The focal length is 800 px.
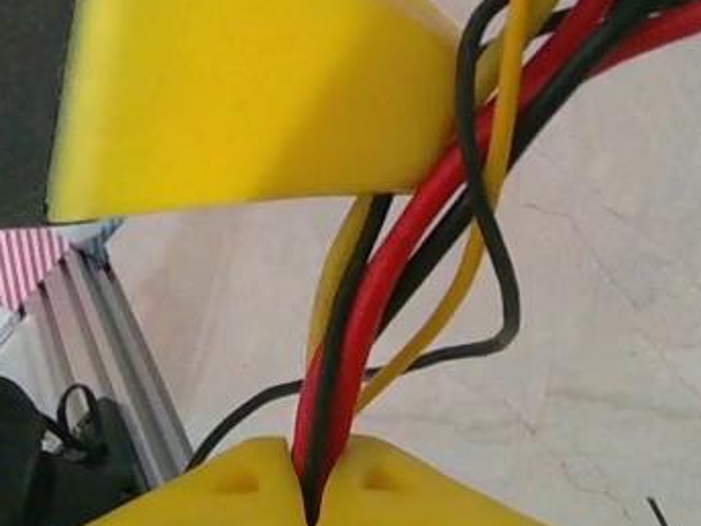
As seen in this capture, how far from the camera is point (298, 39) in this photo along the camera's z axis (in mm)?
70

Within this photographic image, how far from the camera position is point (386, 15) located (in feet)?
0.239

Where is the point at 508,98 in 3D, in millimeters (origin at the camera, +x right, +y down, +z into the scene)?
(15, -16, 78)

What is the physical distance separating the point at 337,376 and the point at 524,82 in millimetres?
35

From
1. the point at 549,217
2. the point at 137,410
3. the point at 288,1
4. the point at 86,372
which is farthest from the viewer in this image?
the point at 86,372

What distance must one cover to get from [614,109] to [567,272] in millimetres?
89

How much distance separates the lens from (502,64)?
0.255 feet

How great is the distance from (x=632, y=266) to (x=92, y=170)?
1.035 ft

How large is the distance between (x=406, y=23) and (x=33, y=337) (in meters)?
0.673

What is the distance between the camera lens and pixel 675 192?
1.158 feet

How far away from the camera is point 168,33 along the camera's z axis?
0.066 meters

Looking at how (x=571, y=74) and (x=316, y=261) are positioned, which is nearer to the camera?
(x=571, y=74)

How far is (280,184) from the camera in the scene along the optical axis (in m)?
0.076

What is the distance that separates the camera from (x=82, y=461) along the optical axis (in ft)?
1.695

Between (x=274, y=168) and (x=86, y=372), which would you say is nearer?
(x=274, y=168)

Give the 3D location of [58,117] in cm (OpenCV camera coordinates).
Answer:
(-2.6, -1.3, 6.8)

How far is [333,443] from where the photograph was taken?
8.7 cm

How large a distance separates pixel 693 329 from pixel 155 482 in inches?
12.25

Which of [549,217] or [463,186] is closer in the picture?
[463,186]

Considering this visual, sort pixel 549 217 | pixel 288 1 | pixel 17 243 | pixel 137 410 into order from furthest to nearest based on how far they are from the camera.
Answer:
pixel 17 243 > pixel 137 410 > pixel 549 217 > pixel 288 1

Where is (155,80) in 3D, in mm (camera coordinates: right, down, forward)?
(-17, -16, 67)

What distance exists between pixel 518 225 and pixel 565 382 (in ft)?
0.287

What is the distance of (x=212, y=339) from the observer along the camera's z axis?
0.517 meters
